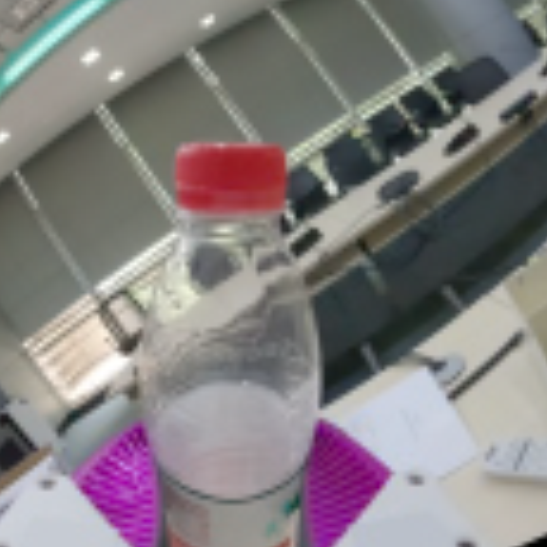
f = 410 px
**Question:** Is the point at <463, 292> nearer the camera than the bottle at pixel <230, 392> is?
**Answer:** no

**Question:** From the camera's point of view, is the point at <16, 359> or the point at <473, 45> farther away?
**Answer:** the point at <16, 359>

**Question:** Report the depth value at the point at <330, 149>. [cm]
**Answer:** 478 cm

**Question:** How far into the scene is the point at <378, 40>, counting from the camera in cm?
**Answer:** 518 cm

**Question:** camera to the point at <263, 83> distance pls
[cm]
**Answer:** 499 cm

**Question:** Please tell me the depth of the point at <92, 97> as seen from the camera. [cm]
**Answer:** 415 cm

